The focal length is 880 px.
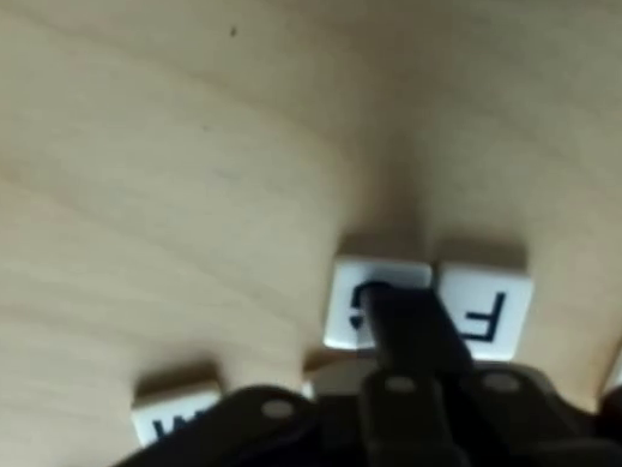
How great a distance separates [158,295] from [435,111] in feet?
0.205

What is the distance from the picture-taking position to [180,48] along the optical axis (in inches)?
5.98

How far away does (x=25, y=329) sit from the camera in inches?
6.59

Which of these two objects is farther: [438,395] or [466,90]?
[466,90]

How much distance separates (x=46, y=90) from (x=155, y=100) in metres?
0.019

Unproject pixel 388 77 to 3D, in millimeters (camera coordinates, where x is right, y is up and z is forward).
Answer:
(14, 28, 158)

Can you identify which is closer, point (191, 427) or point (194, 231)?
point (191, 427)

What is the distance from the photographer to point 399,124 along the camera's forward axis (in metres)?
0.162

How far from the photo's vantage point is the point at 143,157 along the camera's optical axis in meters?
0.158

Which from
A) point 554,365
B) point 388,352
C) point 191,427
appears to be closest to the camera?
point 191,427

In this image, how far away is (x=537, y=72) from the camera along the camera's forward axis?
0.161 m

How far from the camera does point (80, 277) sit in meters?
0.165

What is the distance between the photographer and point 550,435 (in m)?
0.117

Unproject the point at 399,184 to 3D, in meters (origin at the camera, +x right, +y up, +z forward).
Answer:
(0.016, 0.009, 0.166)

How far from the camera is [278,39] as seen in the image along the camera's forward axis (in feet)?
0.503

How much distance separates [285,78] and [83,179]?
0.041 metres

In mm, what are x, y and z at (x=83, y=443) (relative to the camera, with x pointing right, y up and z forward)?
(-47, -43, 178)

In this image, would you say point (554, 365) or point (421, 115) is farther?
point (554, 365)

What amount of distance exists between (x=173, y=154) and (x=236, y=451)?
0.066 m

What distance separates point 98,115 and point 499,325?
0.086m

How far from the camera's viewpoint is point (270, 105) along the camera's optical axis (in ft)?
0.516

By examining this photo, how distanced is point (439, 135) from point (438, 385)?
2.04 inches

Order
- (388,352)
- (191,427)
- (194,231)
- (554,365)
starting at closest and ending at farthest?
(191,427), (388,352), (194,231), (554,365)
